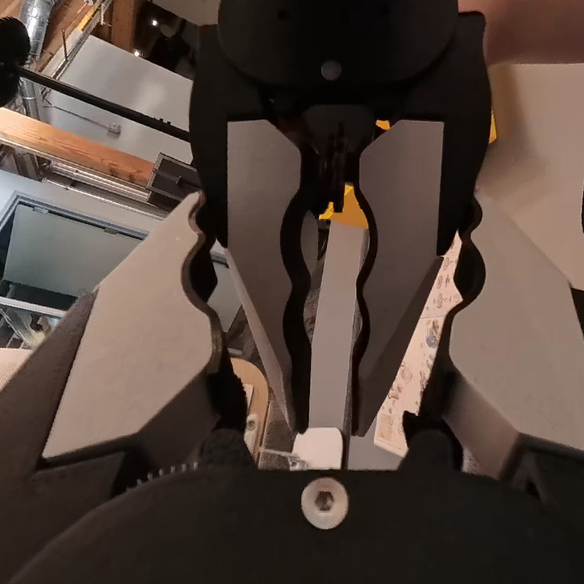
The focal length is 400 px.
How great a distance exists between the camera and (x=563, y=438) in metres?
0.06

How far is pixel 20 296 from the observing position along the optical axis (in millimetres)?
4595

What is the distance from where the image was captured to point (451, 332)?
3.02 inches

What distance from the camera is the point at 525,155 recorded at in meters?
0.38

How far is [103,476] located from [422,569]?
0.04m

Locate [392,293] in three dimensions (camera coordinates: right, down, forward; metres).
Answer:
(0.031, -0.001, 0.119)

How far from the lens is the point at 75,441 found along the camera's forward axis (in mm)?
70

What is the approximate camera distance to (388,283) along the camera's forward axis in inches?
4.68

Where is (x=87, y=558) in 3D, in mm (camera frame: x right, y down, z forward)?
(-22, 29, 55)

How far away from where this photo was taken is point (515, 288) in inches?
3.27

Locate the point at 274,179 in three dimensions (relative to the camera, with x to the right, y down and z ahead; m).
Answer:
(-0.004, -0.036, 0.122)

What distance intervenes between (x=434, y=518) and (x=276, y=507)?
0.02 meters

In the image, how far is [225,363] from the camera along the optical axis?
0.09 m

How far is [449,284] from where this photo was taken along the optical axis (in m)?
0.44
